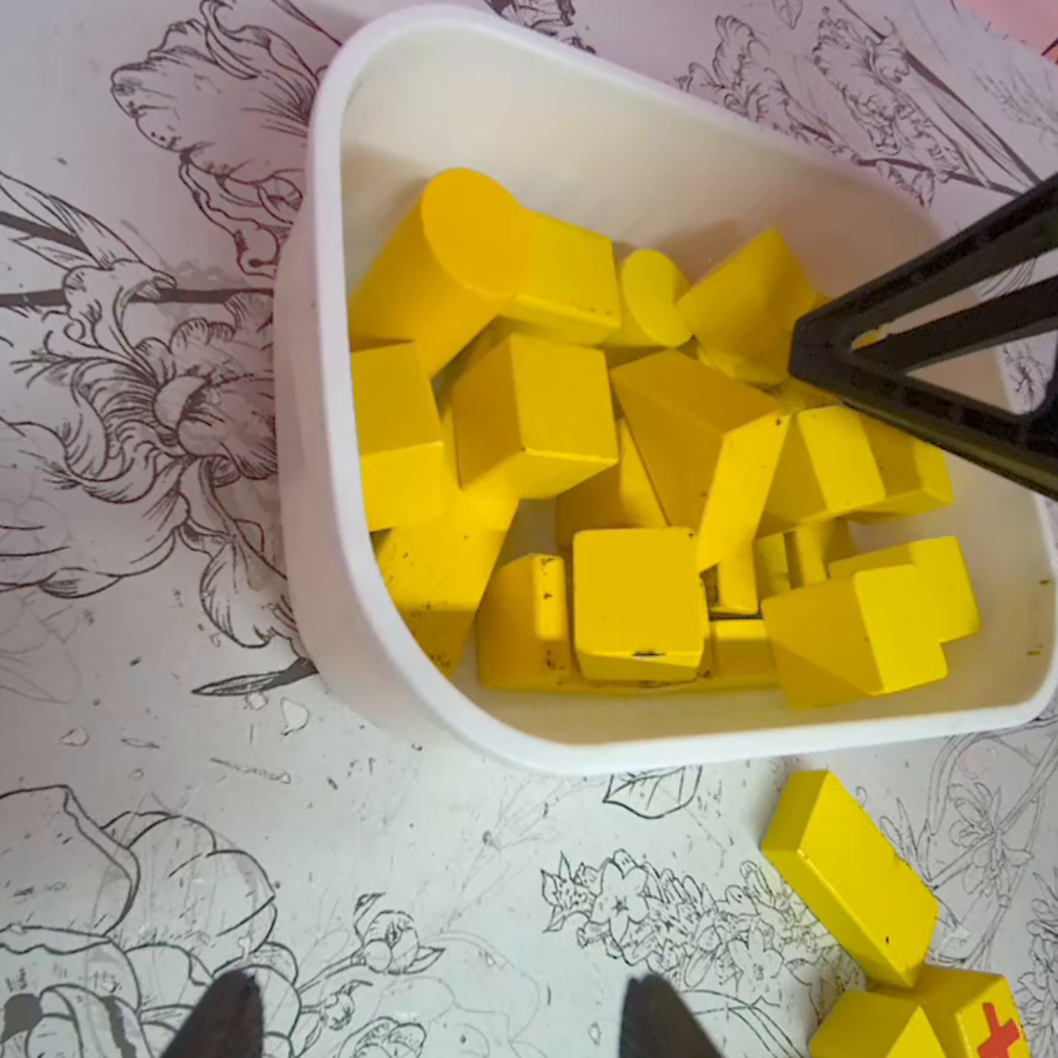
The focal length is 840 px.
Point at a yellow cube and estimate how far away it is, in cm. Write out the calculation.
Position in the image: (634, 588)
Opposite edges: (572, 606), (702, 604)
Size in pixels = sqrt((702 - 572)^2 + (606 - 604)^2) = 130 px
Physical size: about 3.1 cm
Distance from the camera = focal length * physical size / size in pixels = 840 * 3.1 / 130 = 20.0 cm
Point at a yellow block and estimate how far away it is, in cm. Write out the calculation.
Position in the image: (834, 859)
Opposite edges: (781, 796), (923, 959)
Size in pixels = sqrt((923 - 781)^2 + (959 - 796)^2) = 216 px
Physical size: about 6.5 cm
Distance from the camera = focal length * physical size / size in pixels = 840 * 6.5 / 216 = 25.3 cm
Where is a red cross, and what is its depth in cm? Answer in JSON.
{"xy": [1002, 1042], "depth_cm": 25.2}
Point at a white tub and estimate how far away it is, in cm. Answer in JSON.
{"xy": [452, 88], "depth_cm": 20.7}
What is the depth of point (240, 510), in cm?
20.8
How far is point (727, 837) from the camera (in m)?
0.258
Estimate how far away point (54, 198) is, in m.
0.205
